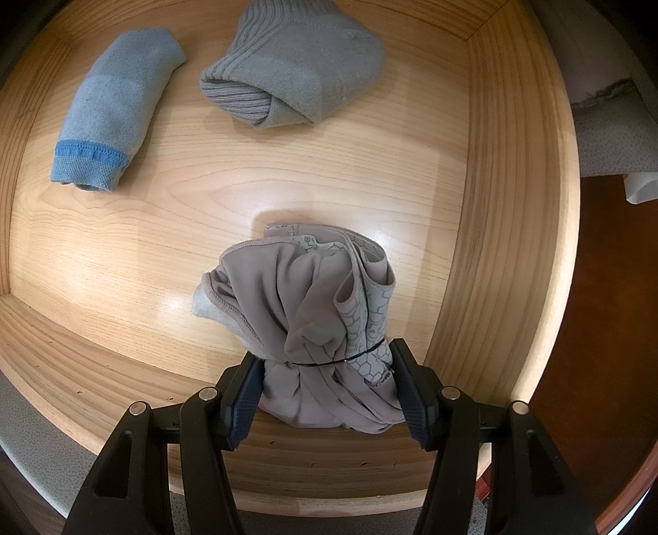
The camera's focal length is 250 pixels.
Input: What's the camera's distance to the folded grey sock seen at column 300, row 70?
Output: 8.8 centimeters.
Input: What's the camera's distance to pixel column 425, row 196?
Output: 14.2 centimeters.
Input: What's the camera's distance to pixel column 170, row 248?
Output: 12.8 centimeters.
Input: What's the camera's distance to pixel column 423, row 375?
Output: 8.6 centimeters.
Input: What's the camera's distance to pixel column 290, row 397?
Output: 10.1 centimeters.
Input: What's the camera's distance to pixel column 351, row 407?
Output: 10.0 centimeters.
